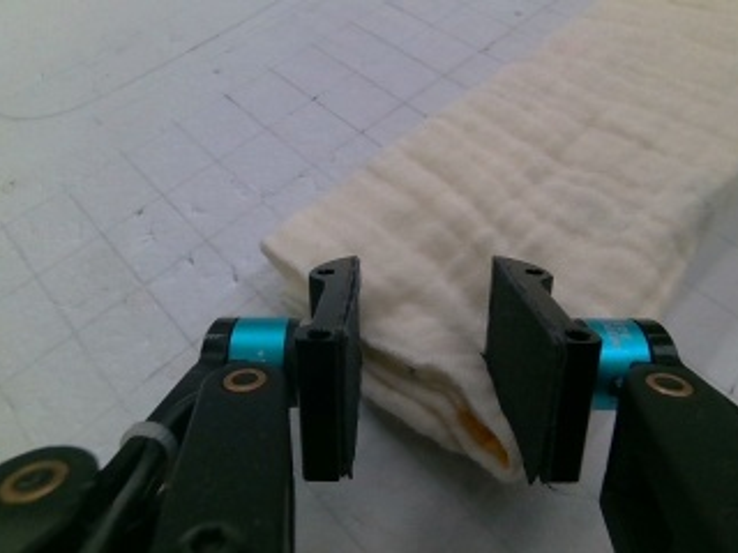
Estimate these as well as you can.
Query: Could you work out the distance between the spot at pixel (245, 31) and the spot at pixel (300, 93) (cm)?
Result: Roughly 4.6 cm in a straight line.
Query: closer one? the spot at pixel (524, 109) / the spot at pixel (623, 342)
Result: The spot at pixel (623, 342) is nearer.
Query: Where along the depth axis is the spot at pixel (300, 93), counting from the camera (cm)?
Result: It's 17.1 cm away.
